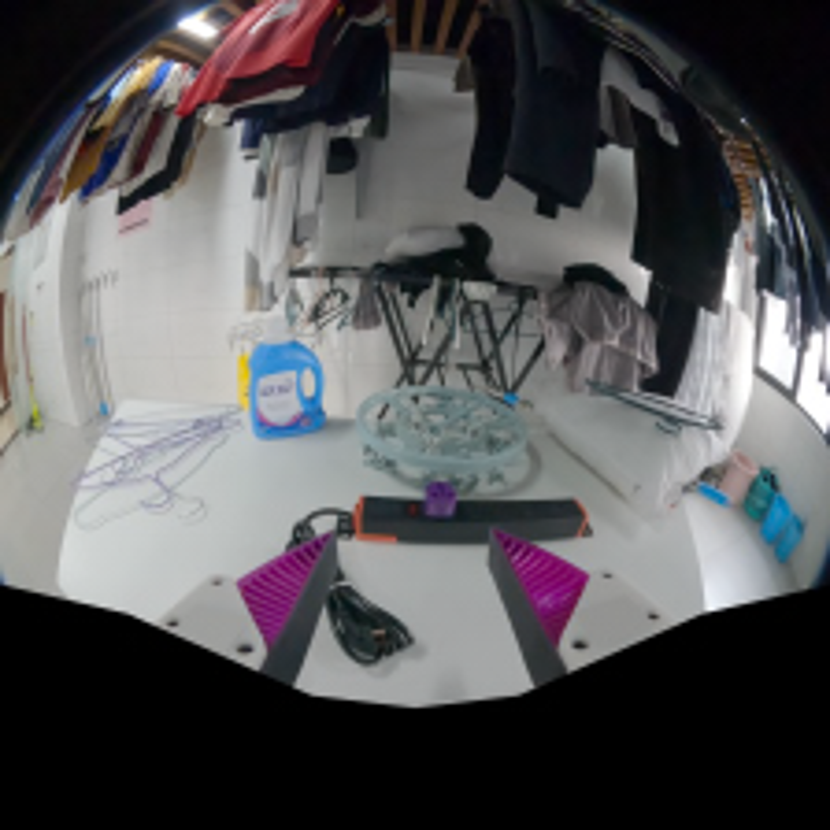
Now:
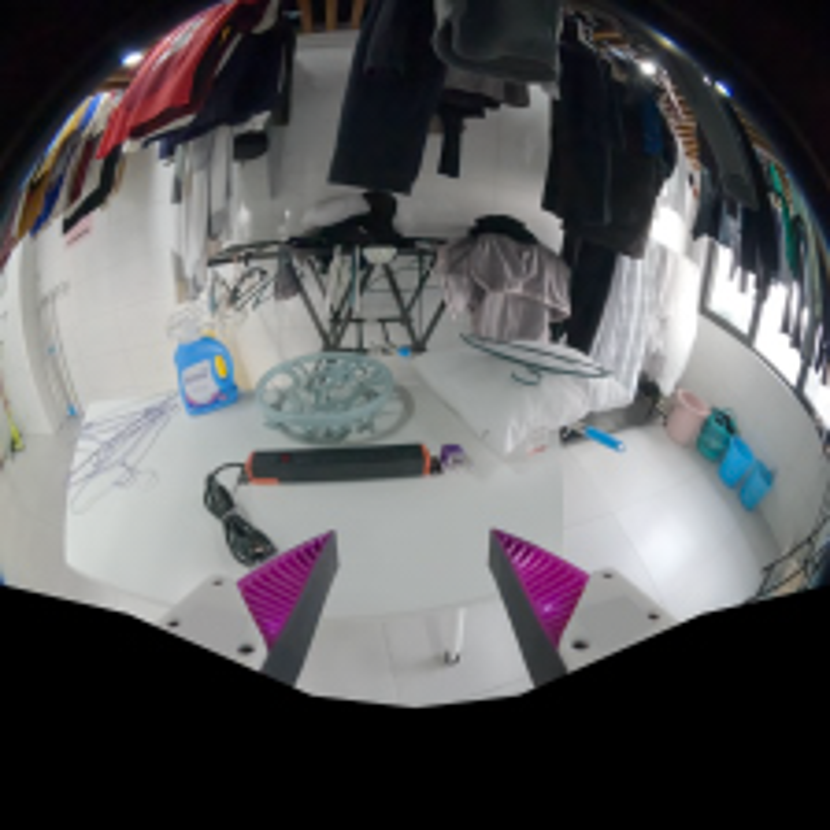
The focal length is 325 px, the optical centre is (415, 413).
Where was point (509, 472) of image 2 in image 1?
[651, 531]
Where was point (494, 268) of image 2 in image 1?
[593, 317]
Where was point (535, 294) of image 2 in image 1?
[629, 348]
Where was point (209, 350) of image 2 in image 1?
[297, 358]
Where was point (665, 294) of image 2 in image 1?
[729, 352]
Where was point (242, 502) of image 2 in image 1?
[345, 563]
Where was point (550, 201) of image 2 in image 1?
[639, 253]
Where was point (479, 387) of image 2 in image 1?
[626, 436]
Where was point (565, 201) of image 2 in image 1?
[652, 253]
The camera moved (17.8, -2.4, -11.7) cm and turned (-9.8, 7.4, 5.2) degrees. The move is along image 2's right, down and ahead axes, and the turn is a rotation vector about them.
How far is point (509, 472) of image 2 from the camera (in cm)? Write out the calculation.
Match in image 1: (651, 531)
Lens distortion: too large to triangulate
Estimated depth ~ 60.8 cm
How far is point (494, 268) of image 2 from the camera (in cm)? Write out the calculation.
Match in image 1: (593, 317)
Lens distortion: too large to triangulate
Estimated depth ~ 115.2 cm
